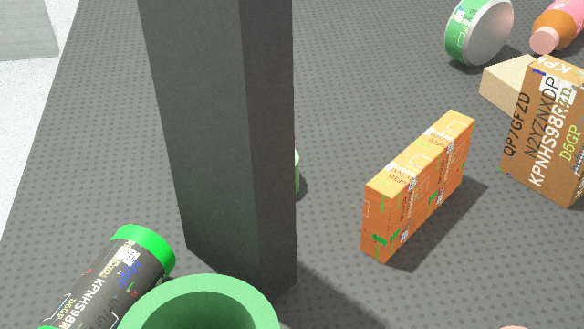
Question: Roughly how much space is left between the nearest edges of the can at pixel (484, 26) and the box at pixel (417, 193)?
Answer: 0.178m.

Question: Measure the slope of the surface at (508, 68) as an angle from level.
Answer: 0 degrees.

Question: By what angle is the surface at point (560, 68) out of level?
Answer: 0 degrees.

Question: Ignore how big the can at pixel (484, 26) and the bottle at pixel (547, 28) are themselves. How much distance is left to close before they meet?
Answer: 0.025m.

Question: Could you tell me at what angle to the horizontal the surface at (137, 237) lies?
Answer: 8 degrees.

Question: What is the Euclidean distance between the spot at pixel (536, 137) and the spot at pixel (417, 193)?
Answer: 0.130m.

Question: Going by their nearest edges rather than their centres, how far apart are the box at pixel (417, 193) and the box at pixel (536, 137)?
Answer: 0.044m.

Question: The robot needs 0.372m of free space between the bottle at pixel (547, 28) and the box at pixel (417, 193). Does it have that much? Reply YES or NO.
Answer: NO.

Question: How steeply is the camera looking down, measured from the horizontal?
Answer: 41 degrees.

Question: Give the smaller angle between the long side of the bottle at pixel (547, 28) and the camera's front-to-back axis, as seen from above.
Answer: 39 degrees.

